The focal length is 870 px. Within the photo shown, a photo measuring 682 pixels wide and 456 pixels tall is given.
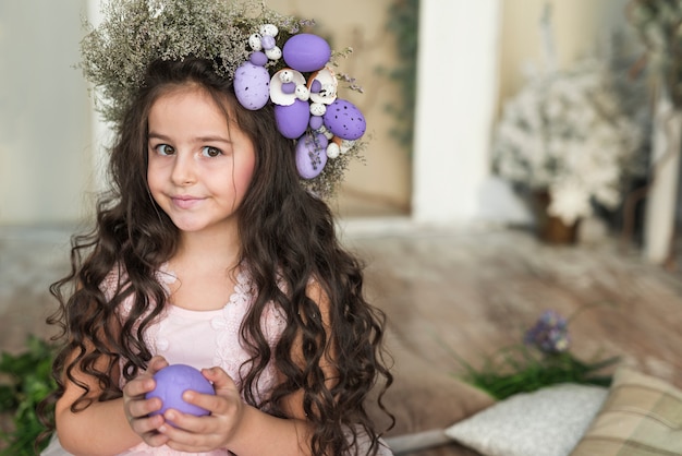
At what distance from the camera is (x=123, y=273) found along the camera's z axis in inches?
65.2

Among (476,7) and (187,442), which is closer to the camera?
(187,442)

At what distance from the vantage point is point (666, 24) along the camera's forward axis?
3938 millimetres

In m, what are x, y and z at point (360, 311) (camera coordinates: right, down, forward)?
(0.04, 0.16, 1.67)

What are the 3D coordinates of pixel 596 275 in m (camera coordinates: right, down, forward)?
(1.18, 0.22, 4.05)

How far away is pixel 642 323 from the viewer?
337 centimetres

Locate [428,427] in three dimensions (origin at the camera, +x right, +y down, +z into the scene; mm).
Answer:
(230, 523, 2297)

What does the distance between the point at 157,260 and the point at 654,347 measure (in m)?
2.09

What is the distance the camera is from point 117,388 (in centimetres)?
164

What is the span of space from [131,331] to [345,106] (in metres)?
0.57

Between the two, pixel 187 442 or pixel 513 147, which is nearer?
pixel 187 442

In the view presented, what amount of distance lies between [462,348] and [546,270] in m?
1.18

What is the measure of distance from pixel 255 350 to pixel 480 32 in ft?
11.6

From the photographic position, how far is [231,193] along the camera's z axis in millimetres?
1529

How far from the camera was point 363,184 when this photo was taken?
4.80m

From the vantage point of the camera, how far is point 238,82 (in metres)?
1.48

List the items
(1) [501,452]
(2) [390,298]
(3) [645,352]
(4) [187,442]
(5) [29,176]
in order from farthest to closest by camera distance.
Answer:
(5) [29,176] → (2) [390,298] → (3) [645,352] → (1) [501,452] → (4) [187,442]

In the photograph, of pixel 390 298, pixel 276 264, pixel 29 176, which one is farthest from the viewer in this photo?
pixel 29 176

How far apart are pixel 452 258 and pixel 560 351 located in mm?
1702

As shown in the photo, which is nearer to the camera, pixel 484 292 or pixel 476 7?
pixel 484 292

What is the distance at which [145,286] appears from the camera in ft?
5.30

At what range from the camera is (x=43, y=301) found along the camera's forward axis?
348 centimetres

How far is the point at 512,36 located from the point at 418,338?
2.36 meters
